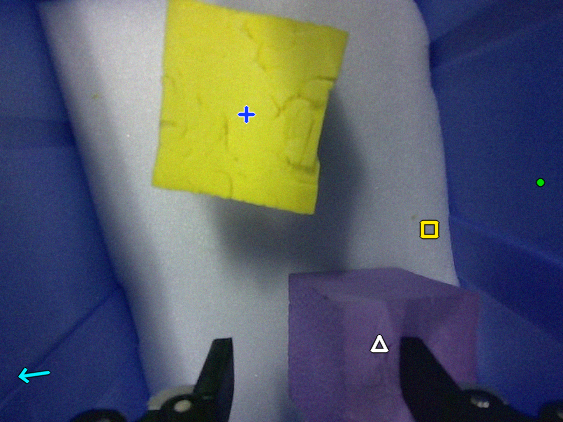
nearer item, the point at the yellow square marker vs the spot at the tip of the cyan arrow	the spot at the tip of the cyan arrow
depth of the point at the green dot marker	0.13 m
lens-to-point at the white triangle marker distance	0.13 m
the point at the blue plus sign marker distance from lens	0.13 m
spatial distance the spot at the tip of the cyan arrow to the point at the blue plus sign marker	0.11 m
